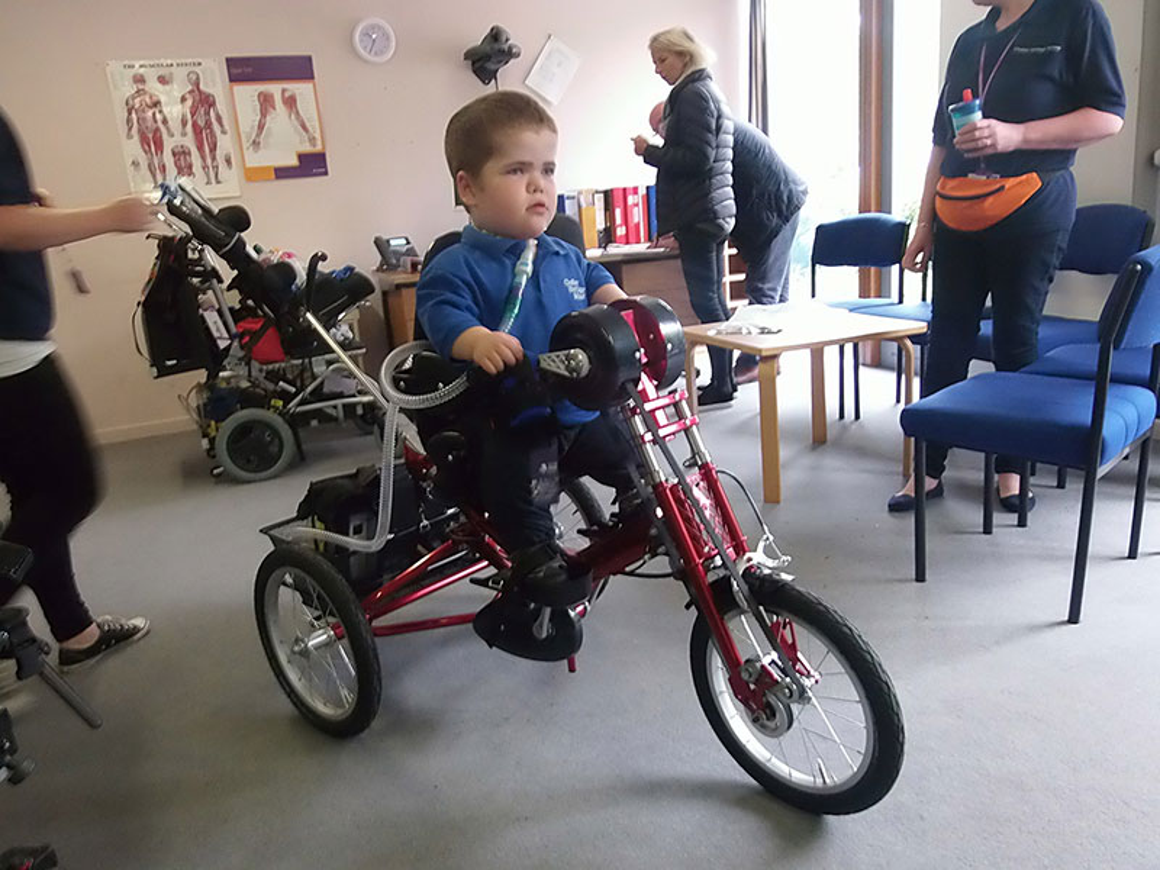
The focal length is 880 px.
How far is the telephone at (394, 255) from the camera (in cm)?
407.0
